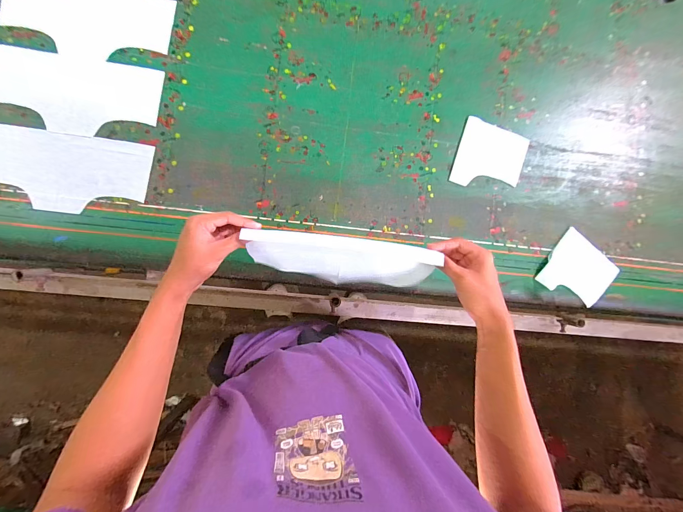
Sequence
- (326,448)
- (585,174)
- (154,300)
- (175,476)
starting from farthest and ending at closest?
(585,174)
(154,300)
(326,448)
(175,476)

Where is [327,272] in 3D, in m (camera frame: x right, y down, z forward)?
(-0.023, 0.028, 0.524)

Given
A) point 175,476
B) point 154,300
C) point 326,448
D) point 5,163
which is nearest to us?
point 175,476

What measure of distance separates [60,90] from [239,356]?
636mm

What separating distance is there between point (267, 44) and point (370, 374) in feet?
2.273

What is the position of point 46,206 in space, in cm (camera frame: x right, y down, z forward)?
(-56.7, -9.5, 60.1)

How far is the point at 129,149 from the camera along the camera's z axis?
0.622 meters

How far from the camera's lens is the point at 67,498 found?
307mm

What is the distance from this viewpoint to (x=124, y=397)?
0.370 m

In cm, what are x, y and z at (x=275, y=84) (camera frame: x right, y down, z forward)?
(-14.0, -36.6, 66.9)

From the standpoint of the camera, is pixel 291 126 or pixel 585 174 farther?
pixel 585 174

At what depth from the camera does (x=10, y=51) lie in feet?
2.009

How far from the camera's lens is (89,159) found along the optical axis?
0.602 m

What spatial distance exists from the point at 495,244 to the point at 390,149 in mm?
318

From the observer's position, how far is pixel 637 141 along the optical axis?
0.776m

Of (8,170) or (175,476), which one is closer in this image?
(175,476)

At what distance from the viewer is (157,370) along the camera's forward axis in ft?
1.308

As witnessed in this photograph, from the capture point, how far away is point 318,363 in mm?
406

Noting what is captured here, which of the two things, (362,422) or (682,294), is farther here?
(682,294)

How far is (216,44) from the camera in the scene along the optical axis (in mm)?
659

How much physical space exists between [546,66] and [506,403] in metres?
0.791

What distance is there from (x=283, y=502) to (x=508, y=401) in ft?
1.096

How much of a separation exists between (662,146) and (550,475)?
86.4cm
